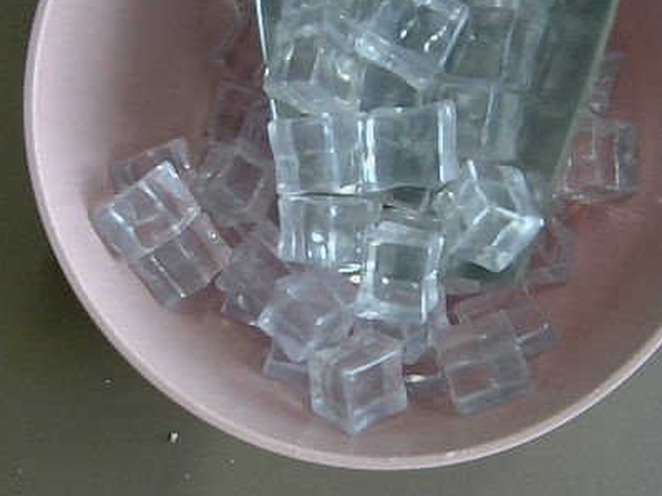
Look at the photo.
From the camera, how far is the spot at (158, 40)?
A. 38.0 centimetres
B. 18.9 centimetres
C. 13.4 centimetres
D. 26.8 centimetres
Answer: D
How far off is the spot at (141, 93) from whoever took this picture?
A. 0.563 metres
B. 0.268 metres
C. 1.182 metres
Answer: B
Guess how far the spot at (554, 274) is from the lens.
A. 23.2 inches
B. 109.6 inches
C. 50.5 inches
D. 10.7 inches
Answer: D
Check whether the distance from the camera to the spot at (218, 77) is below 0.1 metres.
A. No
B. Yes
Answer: A
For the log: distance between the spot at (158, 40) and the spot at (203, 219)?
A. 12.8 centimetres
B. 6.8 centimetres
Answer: B
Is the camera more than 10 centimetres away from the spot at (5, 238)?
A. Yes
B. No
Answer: A
